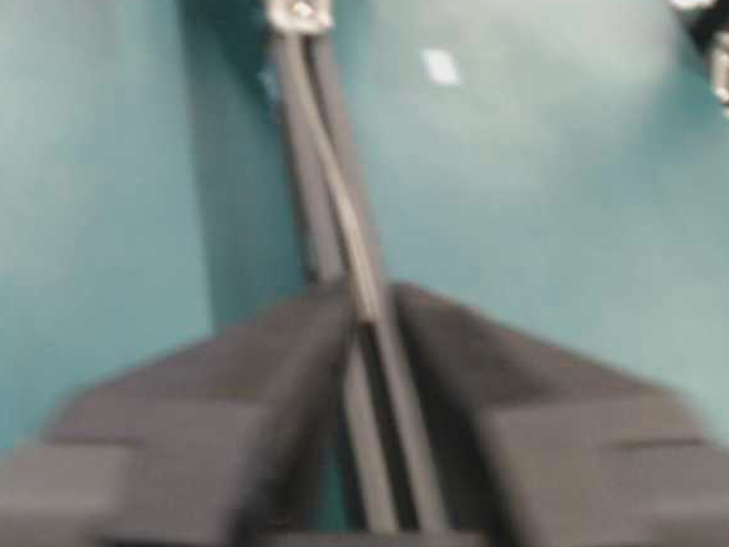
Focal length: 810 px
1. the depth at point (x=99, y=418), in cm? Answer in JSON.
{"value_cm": 10.7}
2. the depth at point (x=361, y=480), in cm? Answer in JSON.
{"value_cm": 19.8}
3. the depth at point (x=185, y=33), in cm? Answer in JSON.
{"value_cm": 32.1}
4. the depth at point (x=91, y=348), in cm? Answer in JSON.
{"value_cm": 11.9}
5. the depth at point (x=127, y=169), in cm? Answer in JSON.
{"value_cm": 28.0}
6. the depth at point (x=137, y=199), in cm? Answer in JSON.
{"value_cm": 27.4}
